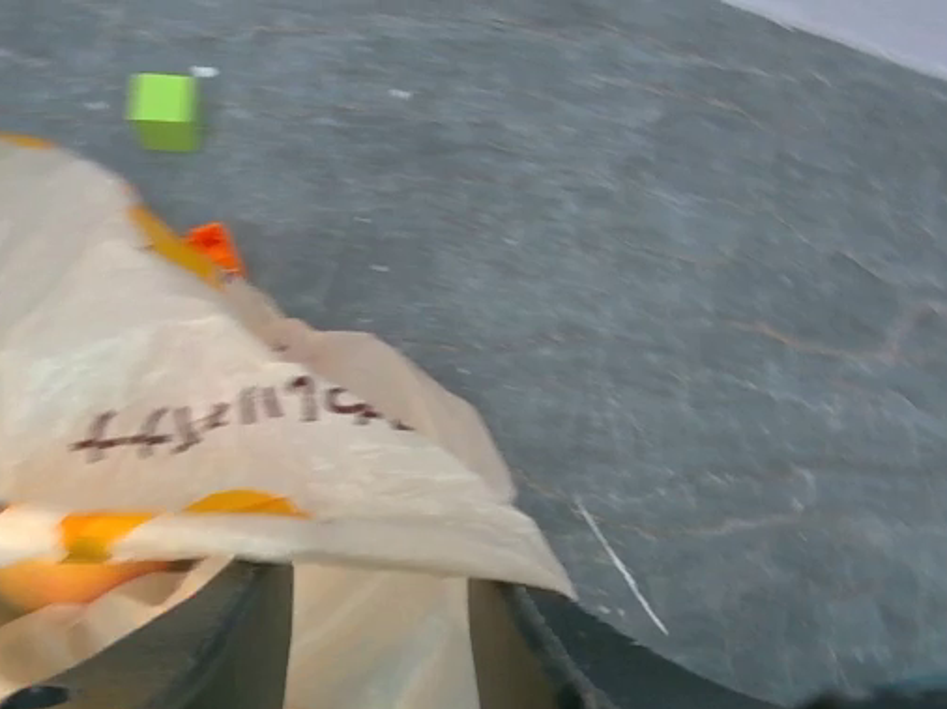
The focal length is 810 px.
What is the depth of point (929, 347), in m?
0.388
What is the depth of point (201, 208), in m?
0.380
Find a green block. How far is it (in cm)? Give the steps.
Position in the image: (161, 94)
Edge pixels: (126, 112), (197, 112)
Size in the image = 197 - 126 = 71 px
Physical size ~ 3.2 cm
Distance = focal length * physical size / size in the image = 810 * 3.2 / 71 = 36.5 cm
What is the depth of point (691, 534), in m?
0.357
